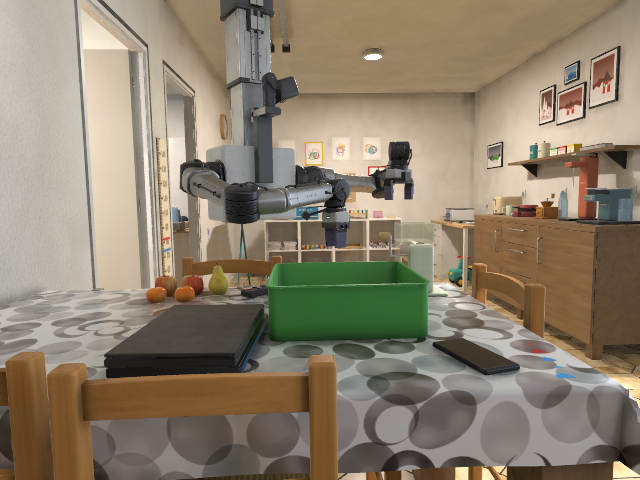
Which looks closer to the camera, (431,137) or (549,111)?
(549,111)

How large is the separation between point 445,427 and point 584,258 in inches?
104.52

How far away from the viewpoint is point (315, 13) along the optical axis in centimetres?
337.3

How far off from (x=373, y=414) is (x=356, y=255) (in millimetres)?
5436

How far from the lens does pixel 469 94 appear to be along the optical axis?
237.13 inches

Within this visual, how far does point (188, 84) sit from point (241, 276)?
118.70 inches

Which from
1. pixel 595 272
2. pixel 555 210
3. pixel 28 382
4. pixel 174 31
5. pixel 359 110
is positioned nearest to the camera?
pixel 28 382

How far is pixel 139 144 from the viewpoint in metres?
2.785

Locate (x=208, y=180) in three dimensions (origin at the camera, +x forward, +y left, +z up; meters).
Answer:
(1.364, 0.347, 0.185)

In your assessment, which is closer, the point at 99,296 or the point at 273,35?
the point at 99,296

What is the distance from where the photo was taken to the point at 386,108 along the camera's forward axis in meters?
6.000

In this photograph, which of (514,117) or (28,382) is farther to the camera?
(514,117)

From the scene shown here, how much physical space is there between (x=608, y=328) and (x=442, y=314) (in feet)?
7.492

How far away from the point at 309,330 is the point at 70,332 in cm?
61.1

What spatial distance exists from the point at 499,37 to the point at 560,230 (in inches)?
75.81

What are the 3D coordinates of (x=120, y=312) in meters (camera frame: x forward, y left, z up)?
(1.287, 0.586, -0.213)

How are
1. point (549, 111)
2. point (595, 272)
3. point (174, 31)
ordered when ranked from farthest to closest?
point (549, 111), point (174, 31), point (595, 272)

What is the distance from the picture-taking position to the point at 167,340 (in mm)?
870

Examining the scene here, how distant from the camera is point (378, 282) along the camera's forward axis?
1.344m

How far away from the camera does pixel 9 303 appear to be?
143.6cm

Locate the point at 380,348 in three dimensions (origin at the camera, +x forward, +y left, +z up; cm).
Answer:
(94.8, -13.1, -23.5)

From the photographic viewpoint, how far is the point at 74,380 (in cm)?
60.1

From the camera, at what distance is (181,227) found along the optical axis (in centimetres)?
445.8
